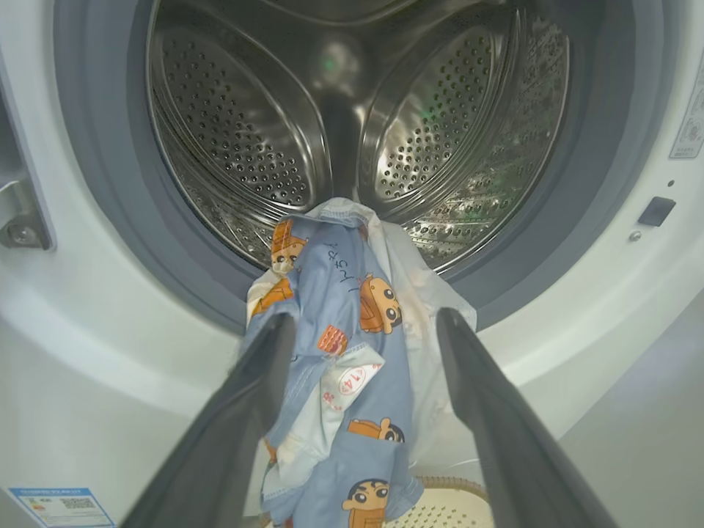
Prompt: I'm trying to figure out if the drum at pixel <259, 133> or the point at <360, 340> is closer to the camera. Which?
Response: The point at <360, 340> is the nearer one.

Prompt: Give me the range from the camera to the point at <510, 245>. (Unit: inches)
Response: 12.1 in.

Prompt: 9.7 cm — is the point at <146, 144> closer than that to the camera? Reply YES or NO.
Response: NO

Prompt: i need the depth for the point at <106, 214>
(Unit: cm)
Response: 19.2 cm, roughly.

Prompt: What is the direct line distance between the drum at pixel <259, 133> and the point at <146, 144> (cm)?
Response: Somewhere around 37.2 cm.

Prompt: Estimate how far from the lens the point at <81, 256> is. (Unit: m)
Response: Roughly 0.204 m.

